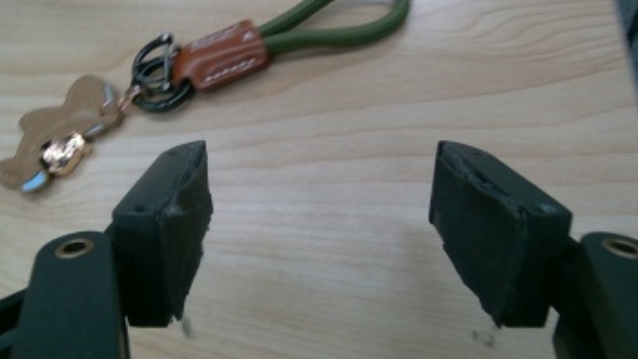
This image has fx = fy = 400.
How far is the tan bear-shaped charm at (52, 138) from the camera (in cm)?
15.8
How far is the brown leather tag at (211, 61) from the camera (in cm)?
16.0
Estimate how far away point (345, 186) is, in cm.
13.8
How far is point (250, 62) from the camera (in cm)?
15.9
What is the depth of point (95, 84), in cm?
17.3
